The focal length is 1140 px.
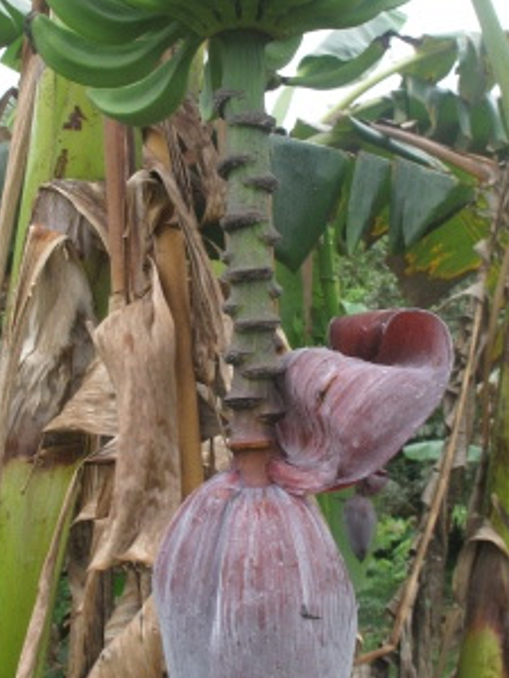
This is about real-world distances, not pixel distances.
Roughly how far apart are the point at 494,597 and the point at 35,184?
2.53 feet

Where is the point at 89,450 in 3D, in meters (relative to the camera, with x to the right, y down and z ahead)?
(-0.17, 0.11, 1.14)

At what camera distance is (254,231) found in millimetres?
655

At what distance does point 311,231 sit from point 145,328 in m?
0.68

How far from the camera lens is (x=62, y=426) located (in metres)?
1.01

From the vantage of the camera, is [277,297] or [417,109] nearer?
[277,297]

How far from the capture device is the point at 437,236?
97.0 inches

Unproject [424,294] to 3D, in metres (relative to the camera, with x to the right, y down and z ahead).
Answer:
(0.40, -0.11, 2.71)

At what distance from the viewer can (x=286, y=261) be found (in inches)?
63.3

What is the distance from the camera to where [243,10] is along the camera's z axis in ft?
2.35

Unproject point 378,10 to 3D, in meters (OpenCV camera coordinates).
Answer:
(0.09, -0.24, 0.82)

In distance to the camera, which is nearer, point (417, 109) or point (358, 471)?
point (358, 471)

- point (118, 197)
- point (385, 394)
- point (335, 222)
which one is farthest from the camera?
point (335, 222)

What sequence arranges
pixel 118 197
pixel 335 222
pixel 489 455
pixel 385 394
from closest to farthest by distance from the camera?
pixel 385 394, pixel 118 197, pixel 489 455, pixel 335 222

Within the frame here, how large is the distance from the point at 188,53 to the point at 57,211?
405mm

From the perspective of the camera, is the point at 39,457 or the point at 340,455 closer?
the point at 340,455

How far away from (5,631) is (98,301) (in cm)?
35

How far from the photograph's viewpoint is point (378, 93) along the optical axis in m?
2.73

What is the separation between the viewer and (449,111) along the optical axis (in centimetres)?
238

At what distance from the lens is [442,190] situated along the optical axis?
1.88m

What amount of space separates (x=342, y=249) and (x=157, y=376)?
1.25 meters

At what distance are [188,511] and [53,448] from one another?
525 mm

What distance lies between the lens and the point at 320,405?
2.04 feet
